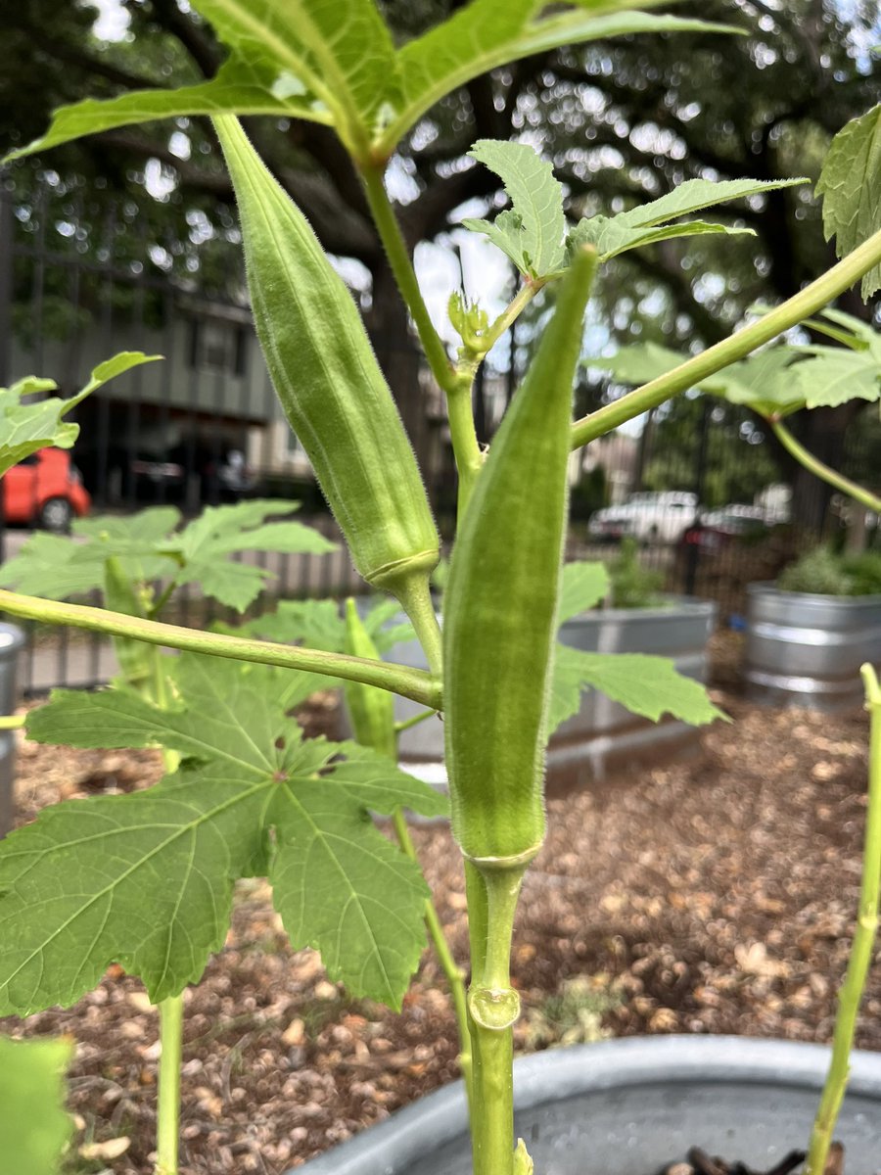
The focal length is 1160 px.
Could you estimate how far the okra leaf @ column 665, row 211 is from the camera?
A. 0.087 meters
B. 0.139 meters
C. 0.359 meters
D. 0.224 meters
C
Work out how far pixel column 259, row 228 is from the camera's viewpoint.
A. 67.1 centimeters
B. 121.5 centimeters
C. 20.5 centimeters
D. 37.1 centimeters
D
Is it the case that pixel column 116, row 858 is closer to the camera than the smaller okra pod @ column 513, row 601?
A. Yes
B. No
B
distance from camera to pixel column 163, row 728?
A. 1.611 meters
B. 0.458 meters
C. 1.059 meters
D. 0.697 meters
B
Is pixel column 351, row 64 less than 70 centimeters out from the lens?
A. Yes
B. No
A
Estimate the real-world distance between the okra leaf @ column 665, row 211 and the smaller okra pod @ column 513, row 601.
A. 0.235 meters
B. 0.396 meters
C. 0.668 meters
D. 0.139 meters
D
